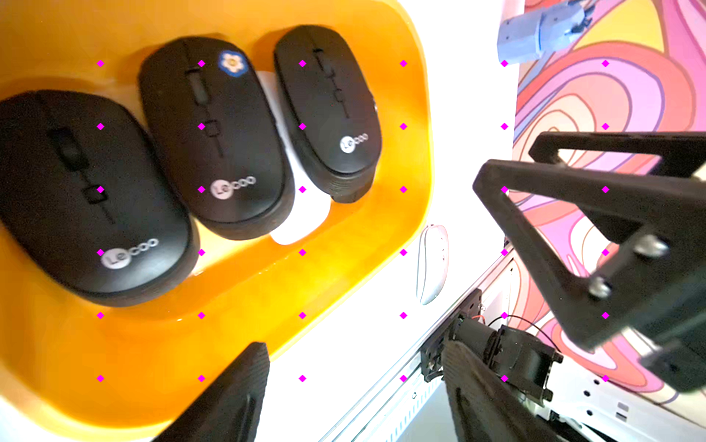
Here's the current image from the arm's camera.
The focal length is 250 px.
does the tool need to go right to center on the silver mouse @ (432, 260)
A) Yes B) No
A
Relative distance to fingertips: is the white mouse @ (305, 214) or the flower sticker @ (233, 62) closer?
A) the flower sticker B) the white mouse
B
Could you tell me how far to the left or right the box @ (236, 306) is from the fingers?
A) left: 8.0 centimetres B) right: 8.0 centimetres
A
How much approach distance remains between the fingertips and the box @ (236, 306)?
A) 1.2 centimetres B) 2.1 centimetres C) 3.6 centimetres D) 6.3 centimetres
D
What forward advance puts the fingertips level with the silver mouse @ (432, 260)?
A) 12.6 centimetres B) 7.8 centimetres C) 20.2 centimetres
C
